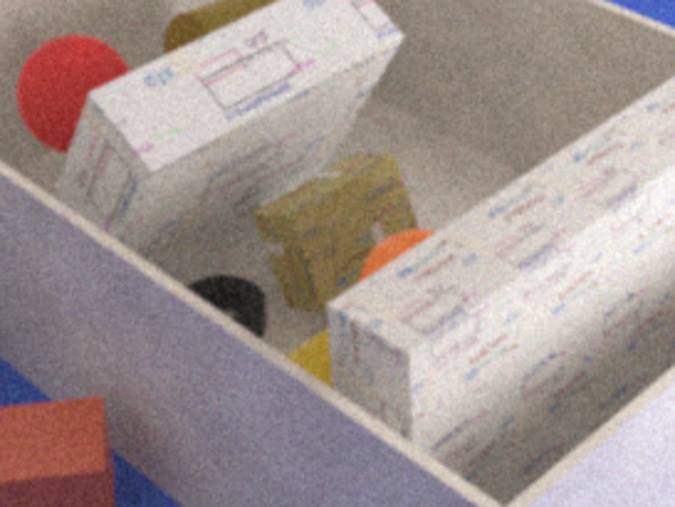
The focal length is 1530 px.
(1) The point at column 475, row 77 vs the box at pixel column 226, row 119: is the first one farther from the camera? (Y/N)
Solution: Y.
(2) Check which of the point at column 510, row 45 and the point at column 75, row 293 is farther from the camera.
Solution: The point at column 510, row 45.
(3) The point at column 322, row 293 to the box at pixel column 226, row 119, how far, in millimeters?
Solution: Approximately 135 mm.
